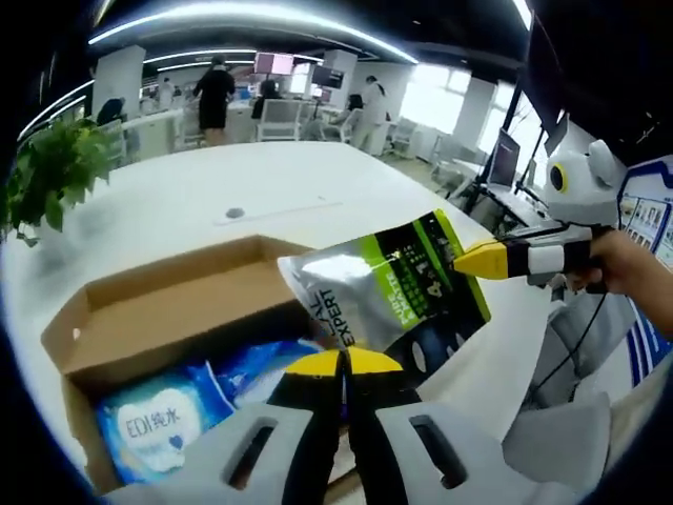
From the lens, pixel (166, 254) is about 0.286 meters away.
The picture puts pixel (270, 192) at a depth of 0.512 meters.
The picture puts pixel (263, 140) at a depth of 2.211 meters.
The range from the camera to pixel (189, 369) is 0.136 meters.
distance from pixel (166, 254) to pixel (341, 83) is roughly 3.975 meters
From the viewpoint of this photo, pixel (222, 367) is 0.155 meters away.
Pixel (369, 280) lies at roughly 0.149 meters from the camera.
